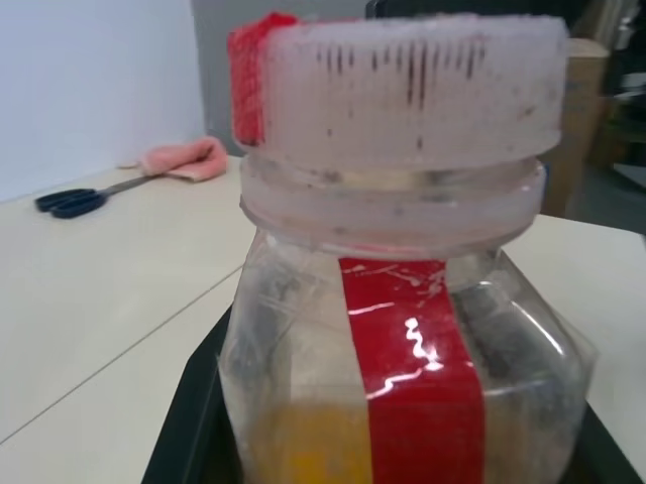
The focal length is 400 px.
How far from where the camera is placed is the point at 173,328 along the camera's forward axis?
12.04 inches

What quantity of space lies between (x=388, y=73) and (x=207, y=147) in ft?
2.10

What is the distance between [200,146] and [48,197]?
23.2cm

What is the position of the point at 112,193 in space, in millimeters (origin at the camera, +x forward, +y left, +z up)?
(576, 308, 75)

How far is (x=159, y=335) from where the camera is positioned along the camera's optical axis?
29.7cm

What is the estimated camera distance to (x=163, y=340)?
293 mm

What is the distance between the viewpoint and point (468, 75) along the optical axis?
74 millimetres

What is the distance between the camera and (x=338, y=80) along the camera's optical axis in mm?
73

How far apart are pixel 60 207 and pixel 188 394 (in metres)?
0.55

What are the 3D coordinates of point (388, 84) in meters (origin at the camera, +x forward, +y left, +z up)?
(0.072, -0.012, 0.029)

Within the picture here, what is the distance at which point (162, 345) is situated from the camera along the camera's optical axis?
0.29 m

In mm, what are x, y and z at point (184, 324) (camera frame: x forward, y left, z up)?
(310, 109, -63)

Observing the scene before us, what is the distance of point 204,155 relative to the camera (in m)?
0.66

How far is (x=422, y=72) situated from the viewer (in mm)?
72

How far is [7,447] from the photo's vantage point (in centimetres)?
21.7
